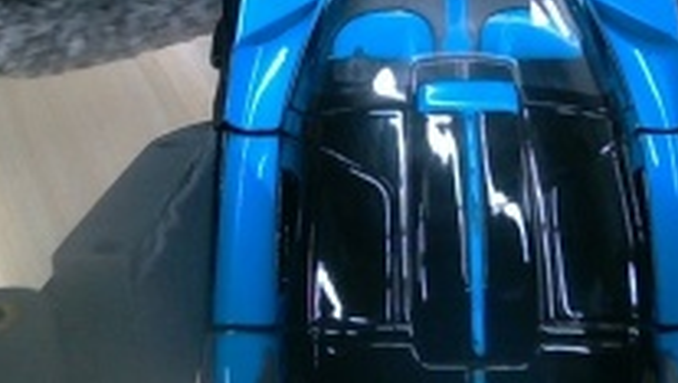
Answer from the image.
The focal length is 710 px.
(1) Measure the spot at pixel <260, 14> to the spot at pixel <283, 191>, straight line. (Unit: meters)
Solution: 0.022 meters
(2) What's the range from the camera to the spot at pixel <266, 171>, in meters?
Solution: 0.081 meters
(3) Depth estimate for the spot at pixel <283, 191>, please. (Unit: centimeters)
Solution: 8.2 centimeters
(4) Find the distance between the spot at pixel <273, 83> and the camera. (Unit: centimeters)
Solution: 8.3 centimeters
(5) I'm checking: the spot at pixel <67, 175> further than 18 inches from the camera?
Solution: No
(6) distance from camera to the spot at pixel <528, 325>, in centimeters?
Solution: 7.9 centimeters
